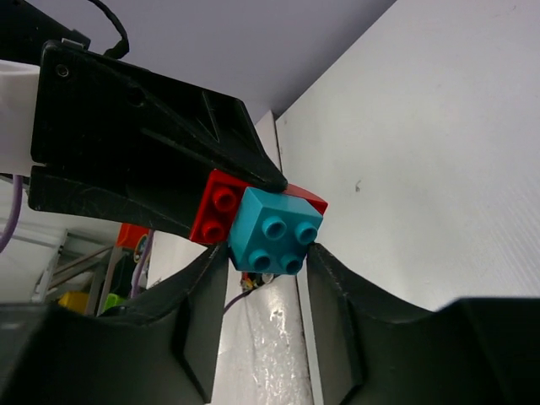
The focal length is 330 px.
Between the surface at (311, 105) and the surface at (294, 392), which is at greater depth?
Answer: the surface at (311, 105)
Which is at a greater distance from the camera, the surface at (46, 219) or the surface at (90, 210)?
Answer: the surface at (46, 219)
For the log: distance between the surface at (530, 103) and the surface at (294, 392) (centimetres)? A rough figure will do. Don't use digits.
Answer: forty-two centimetres
Estimate the camera's range to the surface at (530, 103). Report lengths in centimetres. A rough figure will do. Don't use digits.
Answer: thirty-two centimetres
